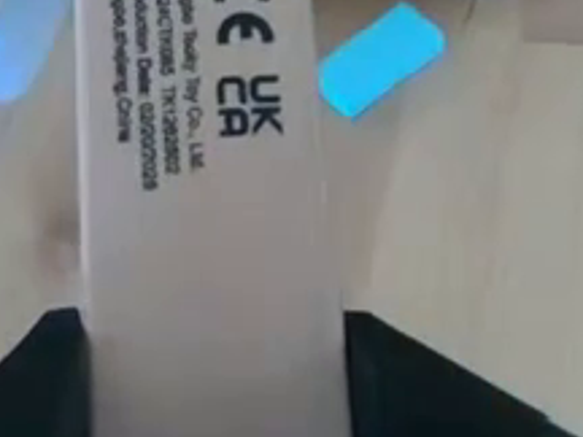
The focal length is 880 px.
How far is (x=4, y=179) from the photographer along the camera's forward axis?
463 millimetres

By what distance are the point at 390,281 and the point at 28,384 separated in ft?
1.092

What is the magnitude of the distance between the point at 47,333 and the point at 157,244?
1.6 centimetres

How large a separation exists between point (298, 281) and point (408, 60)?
0.370m

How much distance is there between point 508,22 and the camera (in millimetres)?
464

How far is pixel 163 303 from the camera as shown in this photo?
9.7 centimetres

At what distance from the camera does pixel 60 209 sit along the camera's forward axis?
449 mm

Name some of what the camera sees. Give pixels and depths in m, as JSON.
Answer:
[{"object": "long pale wood block", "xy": [203, 82], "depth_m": 0.103}]

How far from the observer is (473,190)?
423 millimetres

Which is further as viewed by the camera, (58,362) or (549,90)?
(549,90)

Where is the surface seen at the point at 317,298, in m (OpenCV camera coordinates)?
(0.002, 0.009, 0.100)

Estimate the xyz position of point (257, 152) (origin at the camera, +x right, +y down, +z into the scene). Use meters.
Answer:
(-0.004, -0.008, 0.102)

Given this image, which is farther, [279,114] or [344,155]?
[344,155]

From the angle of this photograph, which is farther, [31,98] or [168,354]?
[31,98]

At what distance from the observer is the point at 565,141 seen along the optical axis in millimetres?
429

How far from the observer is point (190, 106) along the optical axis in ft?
0.334

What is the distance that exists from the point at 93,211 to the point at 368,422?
3.7cm

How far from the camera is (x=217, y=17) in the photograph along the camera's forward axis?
4.12 inches
